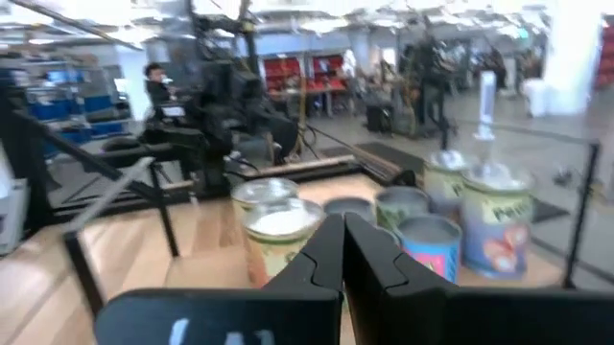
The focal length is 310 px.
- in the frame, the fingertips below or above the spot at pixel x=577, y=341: above
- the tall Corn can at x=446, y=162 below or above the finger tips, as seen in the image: above
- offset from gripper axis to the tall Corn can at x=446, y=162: 15.4 cm to the right, 6.1 cm down
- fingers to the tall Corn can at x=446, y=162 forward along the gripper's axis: 26.1 cm
